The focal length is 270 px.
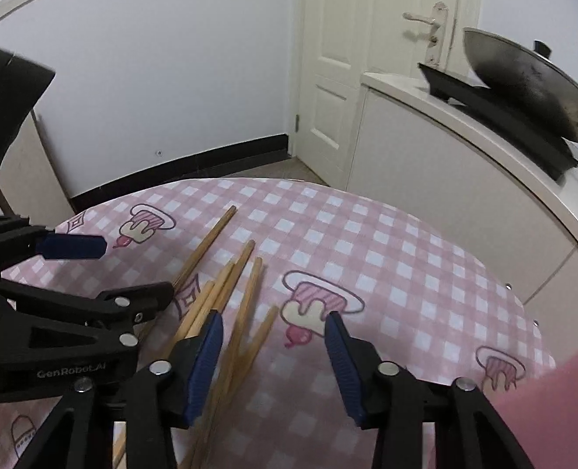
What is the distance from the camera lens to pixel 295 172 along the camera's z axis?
155.1 centimetres

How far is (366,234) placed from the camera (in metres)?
0.206

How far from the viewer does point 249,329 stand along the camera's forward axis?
5.77 inches

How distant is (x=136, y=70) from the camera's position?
0.956m

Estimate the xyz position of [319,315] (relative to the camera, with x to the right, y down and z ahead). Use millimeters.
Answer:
(19, 48, 156)

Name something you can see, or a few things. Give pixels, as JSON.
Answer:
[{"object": "pink container", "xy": [557, 407]}]

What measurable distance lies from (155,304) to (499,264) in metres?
0.374

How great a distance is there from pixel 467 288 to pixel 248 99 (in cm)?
147.7

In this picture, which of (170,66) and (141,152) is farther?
(141,152)

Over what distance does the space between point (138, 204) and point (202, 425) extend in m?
0.194

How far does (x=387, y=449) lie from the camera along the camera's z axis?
4.4 cm

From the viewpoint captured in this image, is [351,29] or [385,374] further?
[351,29]

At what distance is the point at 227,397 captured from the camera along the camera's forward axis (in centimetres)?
11.6

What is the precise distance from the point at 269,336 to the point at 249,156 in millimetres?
1576

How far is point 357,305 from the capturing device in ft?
0.532

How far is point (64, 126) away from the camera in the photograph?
90.8 centimetres

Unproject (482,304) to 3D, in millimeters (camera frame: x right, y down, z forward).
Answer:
(150, 50, 164)

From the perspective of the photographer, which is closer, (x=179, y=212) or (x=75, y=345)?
(x=75, y=345)
